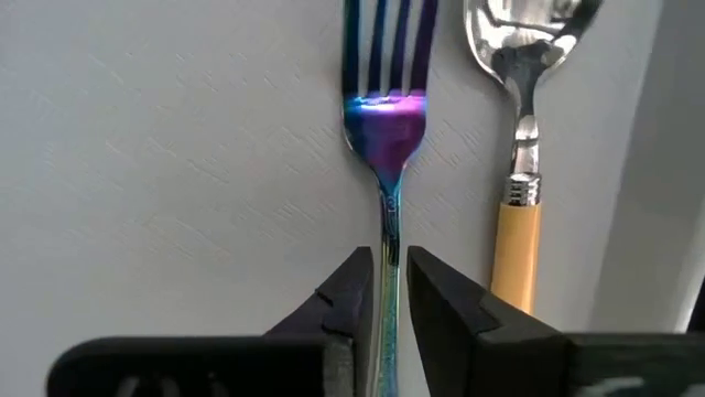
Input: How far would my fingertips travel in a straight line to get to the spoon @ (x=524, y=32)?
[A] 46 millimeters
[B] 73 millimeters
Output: [B] 73 millimeters
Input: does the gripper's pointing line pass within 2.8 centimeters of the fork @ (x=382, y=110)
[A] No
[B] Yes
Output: [A] No
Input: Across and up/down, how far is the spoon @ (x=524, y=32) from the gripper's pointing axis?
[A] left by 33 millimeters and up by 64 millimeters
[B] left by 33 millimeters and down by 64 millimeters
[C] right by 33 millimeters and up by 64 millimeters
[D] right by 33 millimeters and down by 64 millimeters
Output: [C] right by 33 millimeters and up by 64 millimeters
